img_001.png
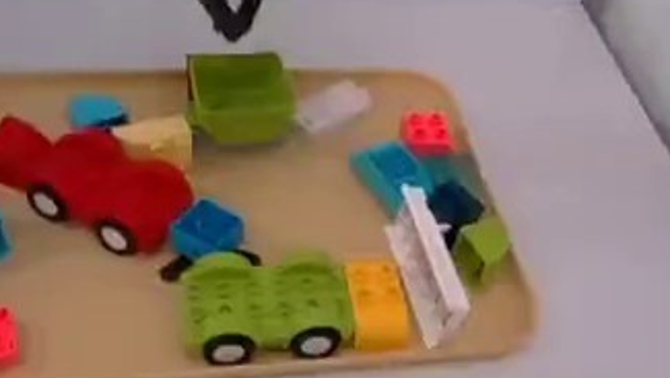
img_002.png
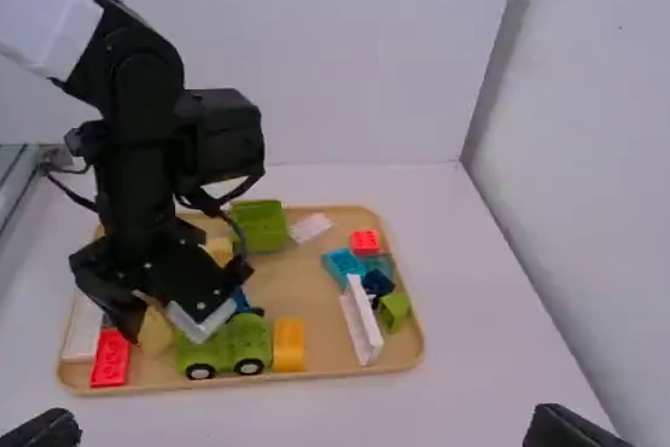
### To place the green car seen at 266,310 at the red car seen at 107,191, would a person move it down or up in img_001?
Up

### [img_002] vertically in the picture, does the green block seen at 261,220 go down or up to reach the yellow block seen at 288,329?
Down

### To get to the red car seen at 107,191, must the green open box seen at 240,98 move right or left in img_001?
Left

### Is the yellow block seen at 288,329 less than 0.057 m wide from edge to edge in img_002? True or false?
True

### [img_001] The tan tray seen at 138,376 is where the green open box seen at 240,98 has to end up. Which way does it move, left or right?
Left

